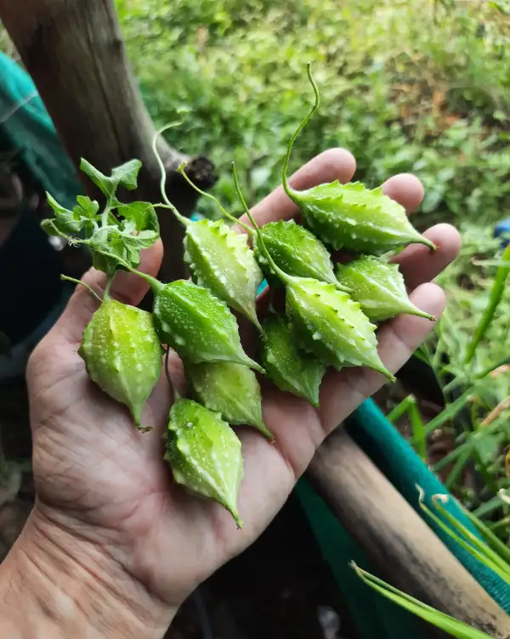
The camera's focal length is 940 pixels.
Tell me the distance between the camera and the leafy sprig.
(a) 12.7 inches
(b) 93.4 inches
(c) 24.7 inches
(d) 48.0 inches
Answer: (a) 12.7 inches
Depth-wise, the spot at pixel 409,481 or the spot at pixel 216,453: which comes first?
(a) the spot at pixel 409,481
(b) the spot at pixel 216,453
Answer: (b) the spot at pixel 216,453
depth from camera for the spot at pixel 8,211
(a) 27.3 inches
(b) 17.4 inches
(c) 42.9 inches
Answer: (b) 17.4 inches
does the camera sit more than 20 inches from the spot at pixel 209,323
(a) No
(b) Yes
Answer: (a) No
